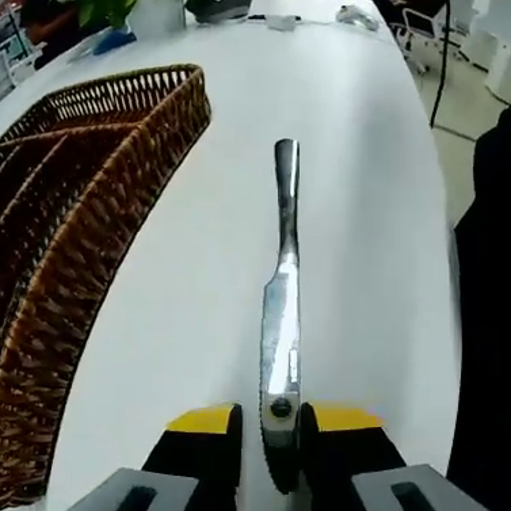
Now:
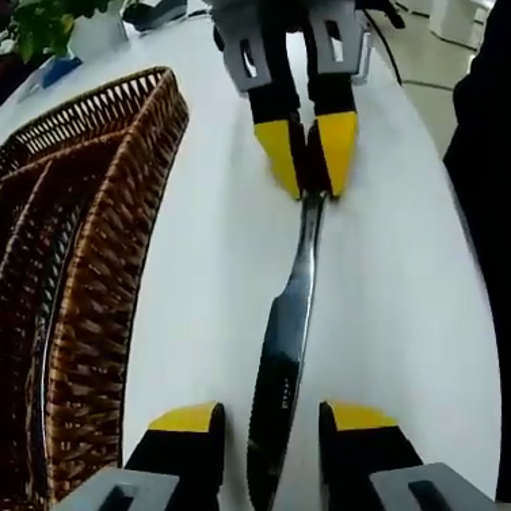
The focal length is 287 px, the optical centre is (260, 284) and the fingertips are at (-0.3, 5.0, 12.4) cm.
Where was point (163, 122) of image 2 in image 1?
[178, 122]
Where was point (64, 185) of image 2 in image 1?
[73, 161]
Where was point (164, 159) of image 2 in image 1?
[171, 159]
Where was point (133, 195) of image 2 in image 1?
[127, 190]
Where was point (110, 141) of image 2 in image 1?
[120, 131]
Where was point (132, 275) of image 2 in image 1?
[106, 268]
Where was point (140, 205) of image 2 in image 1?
[132, 201]
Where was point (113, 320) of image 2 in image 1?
[78, 306]
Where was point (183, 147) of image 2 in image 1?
[193, 150]
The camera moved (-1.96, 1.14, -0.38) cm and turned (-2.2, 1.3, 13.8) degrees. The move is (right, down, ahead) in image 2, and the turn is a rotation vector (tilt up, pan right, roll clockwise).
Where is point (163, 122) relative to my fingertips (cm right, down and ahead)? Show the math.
In image 1: (178, 122)
Lens distortion: large, but it mostly cancels out here
With the camera's turn undone = (178, 122) rotated by (2.2, -1.3, -13.8) degrees = (130, 132)
Parallax in x = 130 − 163 = -33 px
Pixels from centre = 130 − 260 = -130 px
Depth = (focal length × move right − pixels from centre × move ahead) ÷ parallax = (287 × (-1.96) − (-130) × (-0.38)) ÷ (-33) = (-562.52 − 49.4) ÷ (-33) = -611.92 ÷ (-33) = 18.5 cm
Right of the camera ≈ -7.5 cm
Down from the camera ≈ -12.3 cm
From the fingertips = (right, down, depth) − fingertips = (-7.5, -12.3, 18.5) − (-0.3, 5.0, 12.4) = (-7.2, -17.3, 6.1) cm
Would the fingertips close on that exact spot? no
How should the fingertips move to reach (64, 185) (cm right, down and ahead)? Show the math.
In image 1: (73, 161)
Lens distortion: too large to triangulate
Depth ≈ 17.5 cm
Right of the camera ≈ -15.4 cm
Down from the camera ≈ -7.7 cm
From the fingertips = (right, down, depth) − fingertips = (-15.4, -7.7, 17.5) − (-0.3, 5.0, 12.4) = (-15.1, -12.7, 5.1) cm
Would the fingertips close on that exact spot? no
